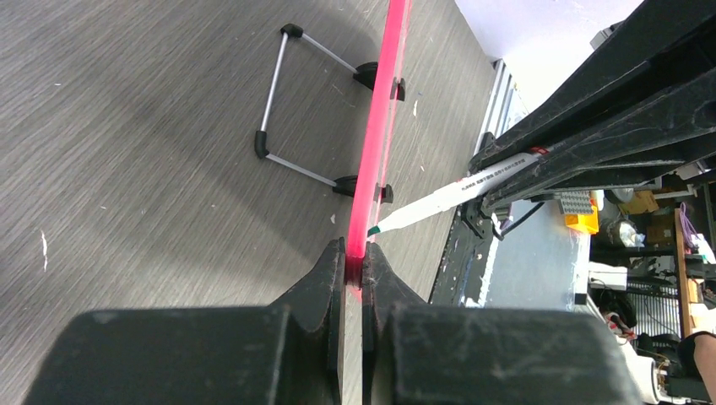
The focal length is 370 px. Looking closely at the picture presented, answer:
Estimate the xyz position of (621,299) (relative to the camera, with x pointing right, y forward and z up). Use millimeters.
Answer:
(2444, 3338, -881)

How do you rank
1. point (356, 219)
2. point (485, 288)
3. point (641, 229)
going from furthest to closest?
point (641, 229) → point (485, 288) → point (356, 219)

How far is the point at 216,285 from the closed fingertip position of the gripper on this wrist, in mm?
197

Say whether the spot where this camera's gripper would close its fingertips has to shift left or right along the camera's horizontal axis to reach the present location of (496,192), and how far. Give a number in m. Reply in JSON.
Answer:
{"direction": "right", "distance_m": 0.061}

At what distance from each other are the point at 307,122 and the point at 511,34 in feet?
1.757

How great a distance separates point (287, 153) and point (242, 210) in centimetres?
7.8

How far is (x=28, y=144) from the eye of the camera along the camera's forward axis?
0.232 metres

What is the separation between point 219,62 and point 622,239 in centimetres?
346.5

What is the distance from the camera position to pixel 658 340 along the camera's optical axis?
2.988 m

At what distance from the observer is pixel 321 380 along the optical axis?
6.1 cm

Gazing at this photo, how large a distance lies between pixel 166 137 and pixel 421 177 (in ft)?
1.097

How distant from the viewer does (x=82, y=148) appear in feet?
0.823

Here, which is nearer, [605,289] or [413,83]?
[413,83]

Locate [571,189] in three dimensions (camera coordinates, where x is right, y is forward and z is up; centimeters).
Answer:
(9.8, 16.6, 0.7)

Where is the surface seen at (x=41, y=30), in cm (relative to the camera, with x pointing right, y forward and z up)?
(-21.4, 24.5, 11.8)

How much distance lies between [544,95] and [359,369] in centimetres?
89.3

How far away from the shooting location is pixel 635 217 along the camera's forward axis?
3785 millimetres

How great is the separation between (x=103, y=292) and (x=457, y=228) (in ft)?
1.491

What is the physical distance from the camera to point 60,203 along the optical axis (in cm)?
23.9

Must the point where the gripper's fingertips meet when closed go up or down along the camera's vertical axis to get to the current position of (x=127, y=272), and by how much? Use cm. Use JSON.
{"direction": "down", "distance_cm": 3.1}

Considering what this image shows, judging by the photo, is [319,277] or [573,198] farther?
[573,198]

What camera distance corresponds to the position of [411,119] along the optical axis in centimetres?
52.0

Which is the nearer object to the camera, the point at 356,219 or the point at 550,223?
the point at 356,219

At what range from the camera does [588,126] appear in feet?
0.483

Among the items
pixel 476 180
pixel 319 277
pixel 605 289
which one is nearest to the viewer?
pixel 319 277

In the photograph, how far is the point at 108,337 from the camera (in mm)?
33

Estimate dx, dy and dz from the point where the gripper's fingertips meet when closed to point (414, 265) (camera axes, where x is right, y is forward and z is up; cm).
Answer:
(7.8, 33.4, -6.2)
